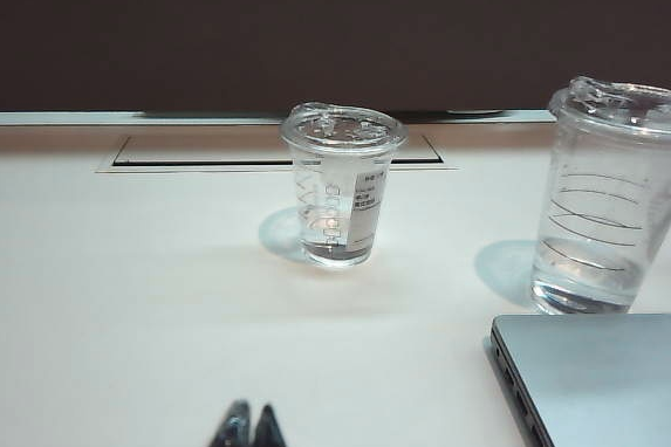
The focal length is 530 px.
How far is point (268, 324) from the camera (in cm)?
36.2
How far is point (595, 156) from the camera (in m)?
0.30
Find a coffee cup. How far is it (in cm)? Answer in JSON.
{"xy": [603, 203], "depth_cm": 31.6}
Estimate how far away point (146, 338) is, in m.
0.35
